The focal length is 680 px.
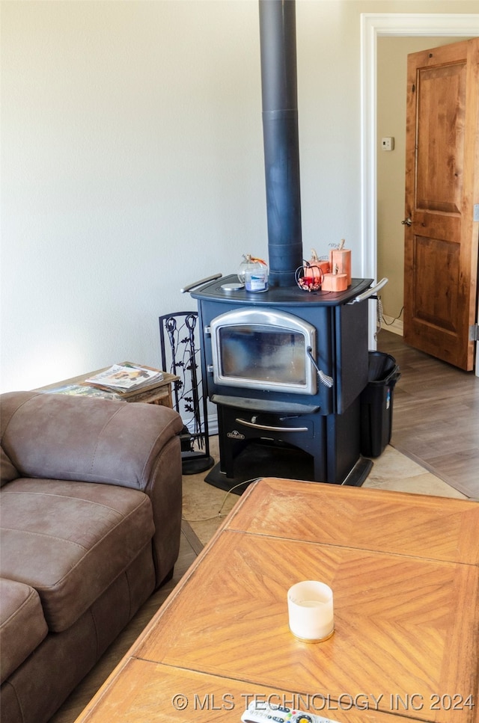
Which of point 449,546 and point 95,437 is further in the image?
point 95,437

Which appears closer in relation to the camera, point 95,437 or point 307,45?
point 95,437

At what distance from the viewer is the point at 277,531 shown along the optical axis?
172 cm

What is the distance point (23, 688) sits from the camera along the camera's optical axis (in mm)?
1584

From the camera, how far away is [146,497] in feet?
6.74

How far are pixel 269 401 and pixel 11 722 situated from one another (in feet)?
4.95

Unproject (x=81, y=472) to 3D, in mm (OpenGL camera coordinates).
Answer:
(-495, -347, -2115)

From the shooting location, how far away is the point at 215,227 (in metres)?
3.34

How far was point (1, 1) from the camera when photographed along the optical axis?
275 cm

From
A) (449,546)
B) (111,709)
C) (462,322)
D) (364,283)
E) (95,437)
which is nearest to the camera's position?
(111,709)

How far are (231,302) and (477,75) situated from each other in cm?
224

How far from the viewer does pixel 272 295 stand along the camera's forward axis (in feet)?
8.75

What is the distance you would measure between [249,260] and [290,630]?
5.61 feet

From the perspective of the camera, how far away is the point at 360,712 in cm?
117

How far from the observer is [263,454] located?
3.16m

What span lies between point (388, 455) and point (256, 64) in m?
1.96

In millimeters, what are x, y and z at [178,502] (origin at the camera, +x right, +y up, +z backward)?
(-208, -482, -2301)

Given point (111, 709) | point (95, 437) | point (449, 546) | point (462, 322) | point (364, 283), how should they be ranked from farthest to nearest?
point (462, 322)
point (364, 283)
point (95, 437)
point (449, 546)
point (111, 709)

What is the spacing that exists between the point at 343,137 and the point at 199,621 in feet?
8.85

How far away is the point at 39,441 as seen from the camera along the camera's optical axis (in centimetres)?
217

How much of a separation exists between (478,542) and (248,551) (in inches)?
21.8

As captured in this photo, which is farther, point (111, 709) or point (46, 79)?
point (46, 79)

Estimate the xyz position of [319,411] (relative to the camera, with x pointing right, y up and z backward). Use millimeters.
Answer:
(316, -197, -2658)
